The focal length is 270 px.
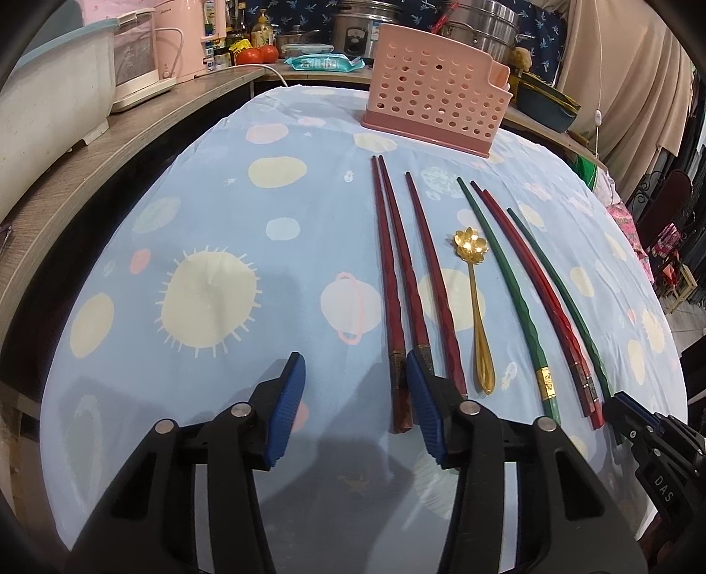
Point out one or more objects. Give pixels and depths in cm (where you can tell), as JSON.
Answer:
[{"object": "little gold spoon", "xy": [477, 309], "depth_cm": 15.7}, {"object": "pink basket", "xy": [433, 102], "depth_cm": 26.9}, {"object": "wooden shelf", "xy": [132, 128]}, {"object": "green chopstick", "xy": [514, 289], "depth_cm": 16.7}]

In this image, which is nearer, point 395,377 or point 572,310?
point 395,377

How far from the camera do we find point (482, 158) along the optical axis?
0.304 metres

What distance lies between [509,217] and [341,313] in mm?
195

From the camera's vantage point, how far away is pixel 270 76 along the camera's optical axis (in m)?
0.476

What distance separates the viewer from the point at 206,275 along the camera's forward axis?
0.145m

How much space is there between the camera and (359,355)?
13.1 cm

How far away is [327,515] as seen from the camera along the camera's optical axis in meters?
0.084

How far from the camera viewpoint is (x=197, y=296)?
0.448 ft

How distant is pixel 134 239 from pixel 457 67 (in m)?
0.374

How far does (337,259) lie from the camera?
6.54 inches

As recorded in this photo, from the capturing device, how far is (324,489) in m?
0.091

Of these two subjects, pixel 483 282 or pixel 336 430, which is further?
pixel 483 282

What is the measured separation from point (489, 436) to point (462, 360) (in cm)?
7.7

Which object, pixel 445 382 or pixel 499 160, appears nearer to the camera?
pixel 445 382

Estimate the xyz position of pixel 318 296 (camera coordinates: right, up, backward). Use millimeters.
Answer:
(-19, -6, -148)

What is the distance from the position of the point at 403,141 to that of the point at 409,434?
11.72 inches

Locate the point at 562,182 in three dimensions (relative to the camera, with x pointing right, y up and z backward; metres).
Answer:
(0.363, 0.181, -0.342)
